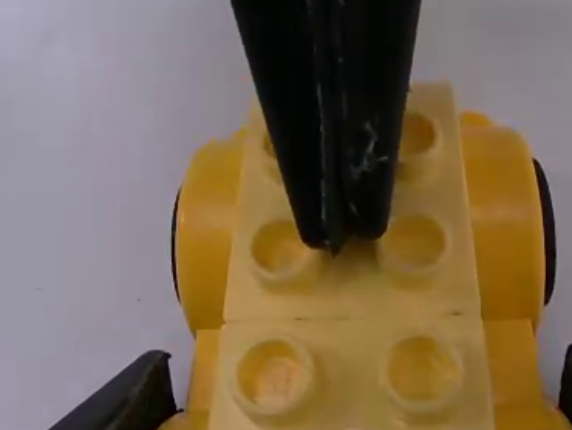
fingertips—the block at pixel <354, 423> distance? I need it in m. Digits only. 0.027
